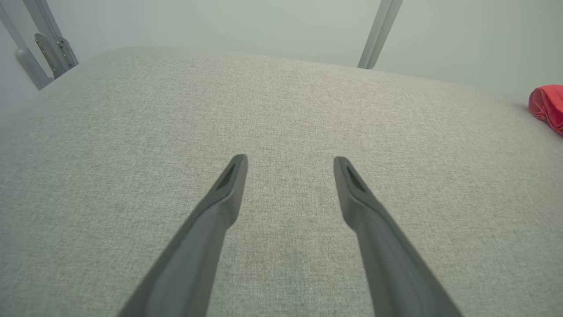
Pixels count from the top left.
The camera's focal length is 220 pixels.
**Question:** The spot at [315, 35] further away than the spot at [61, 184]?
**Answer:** Yes.

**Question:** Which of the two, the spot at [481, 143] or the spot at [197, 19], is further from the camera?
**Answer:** I'd go with the spot at [197, 19].

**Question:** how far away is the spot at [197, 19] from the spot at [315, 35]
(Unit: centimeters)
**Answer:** Approximately 33.5 cm.

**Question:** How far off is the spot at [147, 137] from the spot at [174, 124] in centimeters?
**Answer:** Straight line: 2.9 cm.

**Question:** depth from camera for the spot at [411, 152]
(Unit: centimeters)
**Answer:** 23.5 cm from the camera.

